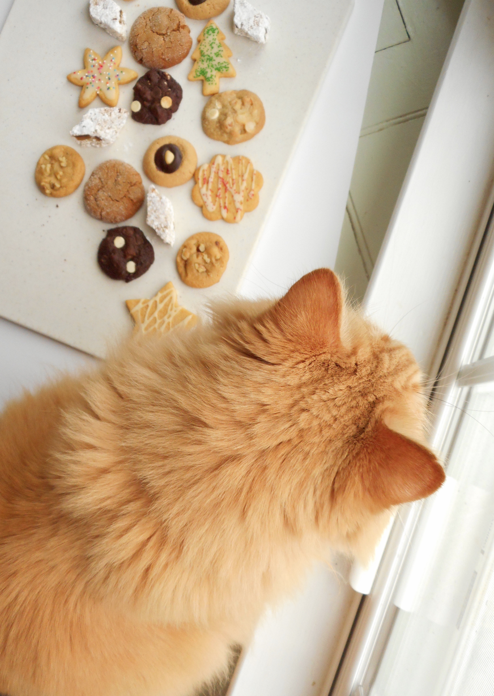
The camera is separated from the star-shaped cookie with sprinkles at 101,77 by 532 mm.
Straight-line distance, the dark chocolate cookie at 155,98 to pixel 400,25: 262 mm.
Between the star-shaped cookie with sprinkles at 101,77 and the cookie with white icing drizzle at 226,188, the distance is 154 mm.
From the lens, pixel 276,89 is about 531 mm away.
